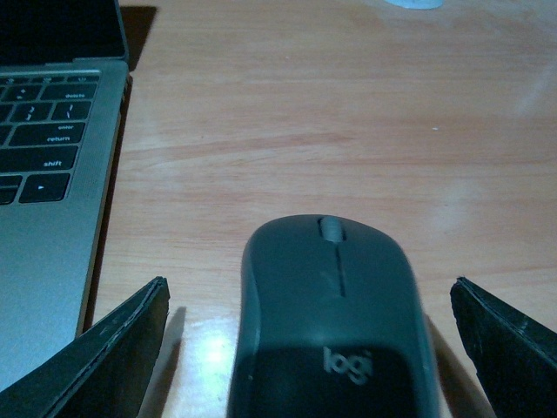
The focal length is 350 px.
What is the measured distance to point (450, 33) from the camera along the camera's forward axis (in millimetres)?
295

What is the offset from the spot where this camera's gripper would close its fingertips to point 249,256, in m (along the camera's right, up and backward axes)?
(-0.017, 0.009, -0.008)

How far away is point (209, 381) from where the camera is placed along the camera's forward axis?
11.2 centimetres

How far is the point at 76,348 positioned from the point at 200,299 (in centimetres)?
6.1

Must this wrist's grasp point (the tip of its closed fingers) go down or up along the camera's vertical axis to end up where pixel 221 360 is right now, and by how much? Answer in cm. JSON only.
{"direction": "down", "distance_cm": 2.7}

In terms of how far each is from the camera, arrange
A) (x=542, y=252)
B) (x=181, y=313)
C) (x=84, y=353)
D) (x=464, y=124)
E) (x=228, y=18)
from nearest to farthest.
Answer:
(x=84, y=353) < (x=181, y=313) < (x=542, y=252) < (x=464, y=124) < (x=228, y=18)

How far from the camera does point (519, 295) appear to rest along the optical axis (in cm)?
14.1

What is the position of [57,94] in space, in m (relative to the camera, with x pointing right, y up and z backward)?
(-0.121, 0.065, -0.188)

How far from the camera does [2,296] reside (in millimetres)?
111

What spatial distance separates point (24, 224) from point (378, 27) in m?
0.295

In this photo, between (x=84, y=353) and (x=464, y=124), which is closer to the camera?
(x=84, y=353)

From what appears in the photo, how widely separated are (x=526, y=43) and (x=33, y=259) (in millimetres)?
379

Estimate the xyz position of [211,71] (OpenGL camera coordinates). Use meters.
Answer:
(-0.046, 0.096, -0.234)

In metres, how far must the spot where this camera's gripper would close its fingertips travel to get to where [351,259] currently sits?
0.016

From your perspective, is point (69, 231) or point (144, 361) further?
point (69, 231)

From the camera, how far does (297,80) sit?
0.233 metres

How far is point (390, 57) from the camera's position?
0.261 meters

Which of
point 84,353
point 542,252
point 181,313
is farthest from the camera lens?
point 542,252

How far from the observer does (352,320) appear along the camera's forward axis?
8.5cm

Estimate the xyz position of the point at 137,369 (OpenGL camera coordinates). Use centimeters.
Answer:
(-3.4, -3.8, -8.3)

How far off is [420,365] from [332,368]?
2.3cm

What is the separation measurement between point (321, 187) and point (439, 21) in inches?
9.67

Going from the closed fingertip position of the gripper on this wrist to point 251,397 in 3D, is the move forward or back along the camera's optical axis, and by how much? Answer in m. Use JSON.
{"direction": "back", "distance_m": 0.024}

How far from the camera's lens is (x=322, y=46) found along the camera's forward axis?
0.267 m

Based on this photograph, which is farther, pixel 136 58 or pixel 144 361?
pixel 136 58

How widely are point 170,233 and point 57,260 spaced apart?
0.138ft

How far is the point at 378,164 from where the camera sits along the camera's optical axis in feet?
0.609
